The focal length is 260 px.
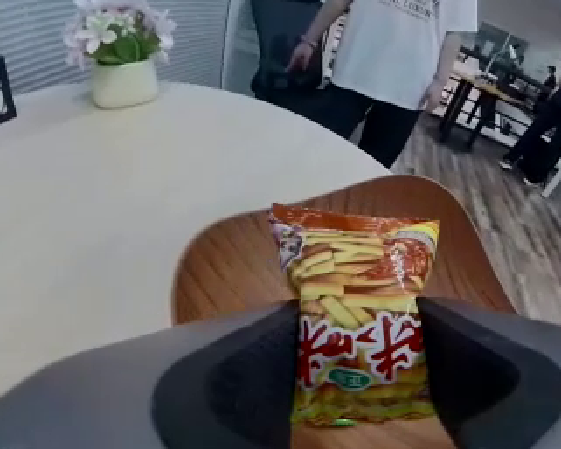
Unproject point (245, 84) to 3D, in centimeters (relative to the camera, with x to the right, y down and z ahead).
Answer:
(-24.7, -83.5, 150.0)

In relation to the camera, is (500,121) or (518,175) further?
(500,121)

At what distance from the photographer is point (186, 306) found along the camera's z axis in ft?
0.441

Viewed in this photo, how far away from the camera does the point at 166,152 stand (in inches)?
14.36

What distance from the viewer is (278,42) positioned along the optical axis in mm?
1231

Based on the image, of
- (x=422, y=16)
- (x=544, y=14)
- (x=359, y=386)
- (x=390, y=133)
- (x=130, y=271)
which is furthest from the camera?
(x=544, y=14)

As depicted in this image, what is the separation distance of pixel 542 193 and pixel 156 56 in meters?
3.074

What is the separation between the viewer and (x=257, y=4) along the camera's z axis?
1.112m

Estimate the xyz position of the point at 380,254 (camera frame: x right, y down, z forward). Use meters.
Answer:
(0.037, 0.012, 0.095)

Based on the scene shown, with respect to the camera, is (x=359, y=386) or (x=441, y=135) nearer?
(x=359, y=386)

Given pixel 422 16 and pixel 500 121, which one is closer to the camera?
pixel 422 16

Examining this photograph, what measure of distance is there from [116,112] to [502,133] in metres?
3.784

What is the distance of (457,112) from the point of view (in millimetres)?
1959

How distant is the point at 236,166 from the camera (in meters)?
0.359

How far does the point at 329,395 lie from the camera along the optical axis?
8.9 centimetres

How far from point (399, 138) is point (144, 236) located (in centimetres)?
102.4

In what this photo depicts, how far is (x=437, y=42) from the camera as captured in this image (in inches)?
26.15

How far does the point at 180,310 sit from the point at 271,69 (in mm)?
1320

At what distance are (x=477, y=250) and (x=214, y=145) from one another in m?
0.365

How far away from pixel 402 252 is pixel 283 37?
1522mm

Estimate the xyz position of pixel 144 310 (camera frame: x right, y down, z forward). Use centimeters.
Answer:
(-11.2, 7.1, 21.8)

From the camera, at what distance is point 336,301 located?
86mm

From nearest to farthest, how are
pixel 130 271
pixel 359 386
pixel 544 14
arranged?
pixel 359 386 → pixel 130 271 → pixel 544 14
